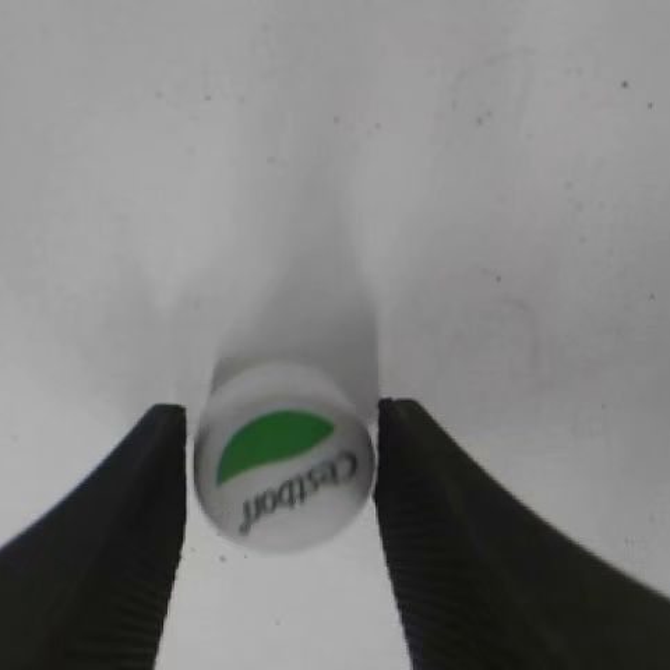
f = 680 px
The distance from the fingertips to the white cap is 1.1 centimeters.
